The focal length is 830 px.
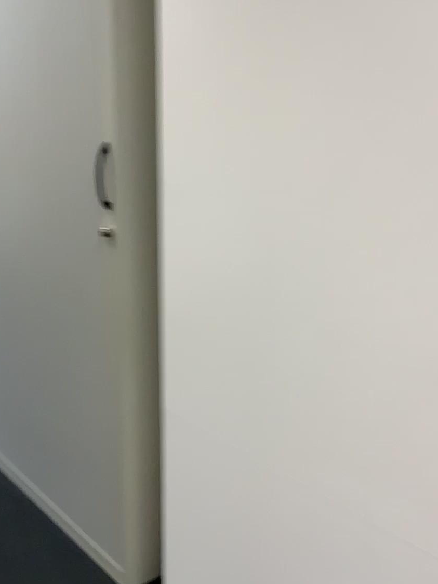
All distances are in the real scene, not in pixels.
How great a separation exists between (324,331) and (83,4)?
89cm

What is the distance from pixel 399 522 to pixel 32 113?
1.25 metres

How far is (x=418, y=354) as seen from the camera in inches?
52.6

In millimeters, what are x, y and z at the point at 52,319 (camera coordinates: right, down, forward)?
(-433, 72, 2144)

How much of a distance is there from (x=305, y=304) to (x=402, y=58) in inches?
18.3

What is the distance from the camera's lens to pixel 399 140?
4.17 ft

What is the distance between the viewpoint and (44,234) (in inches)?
81.6

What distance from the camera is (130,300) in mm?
1919

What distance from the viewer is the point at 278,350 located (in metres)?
1.57

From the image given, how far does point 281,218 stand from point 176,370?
49cm

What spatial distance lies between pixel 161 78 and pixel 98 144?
28 centimetres

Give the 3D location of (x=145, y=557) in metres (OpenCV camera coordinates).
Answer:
(-0.18, 0.66, 2.10)

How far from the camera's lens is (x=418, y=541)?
1.42 metres

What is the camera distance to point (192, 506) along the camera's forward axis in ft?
6.13

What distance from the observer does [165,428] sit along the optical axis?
188cm

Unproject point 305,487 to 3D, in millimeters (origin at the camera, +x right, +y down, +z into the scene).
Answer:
(163, 368, 1591)

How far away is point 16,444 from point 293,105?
1535mm

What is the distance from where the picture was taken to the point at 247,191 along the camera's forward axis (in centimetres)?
153
